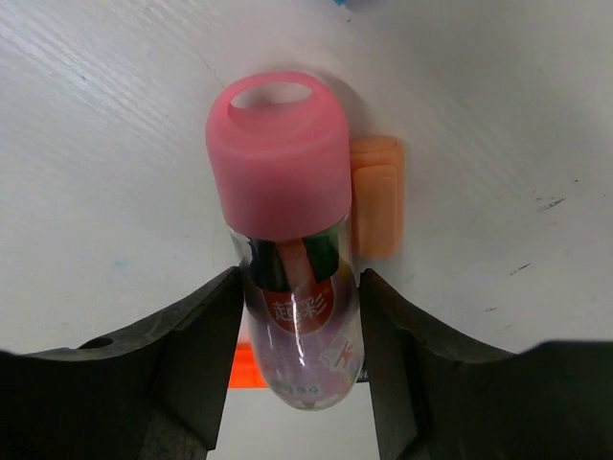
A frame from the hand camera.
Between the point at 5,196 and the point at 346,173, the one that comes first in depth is the point at 346,173.
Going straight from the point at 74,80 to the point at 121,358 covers 10.4 cm.
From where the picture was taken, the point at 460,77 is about 12.3 cm away.
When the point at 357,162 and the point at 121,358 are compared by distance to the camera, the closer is the point at 121,358.
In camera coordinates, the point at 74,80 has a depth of 12.1 cm.
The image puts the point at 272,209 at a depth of 11.2 cm.
